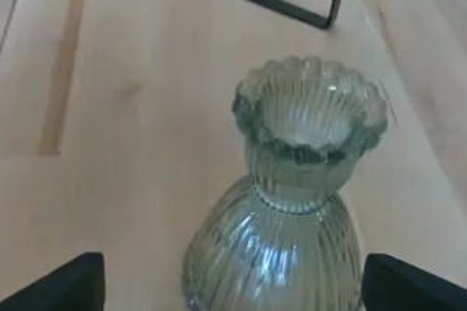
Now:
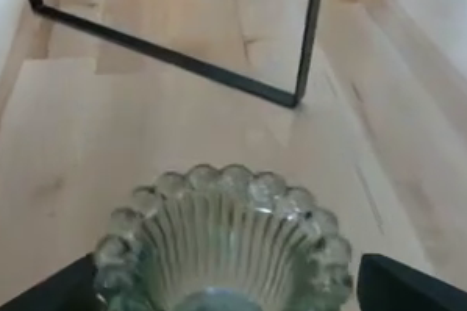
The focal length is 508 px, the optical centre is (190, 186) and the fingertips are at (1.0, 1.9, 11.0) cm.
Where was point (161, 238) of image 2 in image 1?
[267, 99]
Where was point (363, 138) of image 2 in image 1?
[385, 55]
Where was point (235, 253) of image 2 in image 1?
[311, 111]
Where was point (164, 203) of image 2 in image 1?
[268, 80]
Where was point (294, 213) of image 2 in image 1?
[349, 88]
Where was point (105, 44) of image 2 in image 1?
out of view
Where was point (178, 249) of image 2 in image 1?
[277, 107]
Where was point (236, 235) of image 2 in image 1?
[313, 102]
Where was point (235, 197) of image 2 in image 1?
[313, 77]
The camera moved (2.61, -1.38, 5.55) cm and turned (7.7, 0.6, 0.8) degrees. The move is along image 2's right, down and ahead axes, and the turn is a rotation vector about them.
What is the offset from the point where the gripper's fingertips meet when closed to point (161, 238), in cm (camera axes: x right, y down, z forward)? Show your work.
In image 1: (267, 99)
Lens distortion: small
Corrected for the turn = (267, 99) rotated by (-7.7, -0.6, -0.8) degrees = (260, 167)
Parallax in x = 260 − 161 = 99 px
Pixels from centre = 260 − 190 = 70 px
Depth = (focal length × move right − pixels from centre × move ahead) / parallax = (508 × 2.61 − 70 × 5.55) / 99 = (1325.88 − 388.5) / 99 = 937.38 / 99 = 9.5 cm
Right of the camera = (x − centre x) × depth / focal length = (161 − 190) × 9.5 / 508 = -0.5 cm
Down from the camera = (y − centre y) × depth / focal length = (238 − 186) × 9.5 / 508 = 1.0 cm
From the fingertips = (right, down, depth) − fingertips = (-0.5, 1.0, 9.5) − (1.0, 1.9, 11.0) = (-1.5, -0.9, -1.5) cm
Would closing now pinch that exact spot? maybe
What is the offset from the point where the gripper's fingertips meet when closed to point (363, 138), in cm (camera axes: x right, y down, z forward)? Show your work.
In image 1: (385, 55)
Lens distortion: small
Corrected for the turn = (385, 55) rotated by (-7.7, -0.6, -0.8) degrees = (373, 124)
Parallax in y = 124 − 138 = -14 px
Pixels from centre = 124 − 186 = -62 px
Depth = (focal length × move down − pixels from centre × move ahead) / parallax = (508 × (-1.38) − (-62) × 5.55) / (-14) = (-701.04 − (-344.1)) / (-14) = -356.94 / (-14) = 25.5 cm
Right of the camera = (x − centre x) × depth / focal length = (363 − 190) × 25.5 / 508 = 8.7 cm
Down from the camera = (y − centre y) × depth / focal length = (138 − 186) × 25.5 / 508 = -2.4 cm
From the fingertips = (right, down, depth) − fingertips = (8.7, -2.4, 25.5) − (1.0, 1.9, 11.0) = (7.7, -4.3, 14.5) cm
Would closing now pinch that exact spot? no
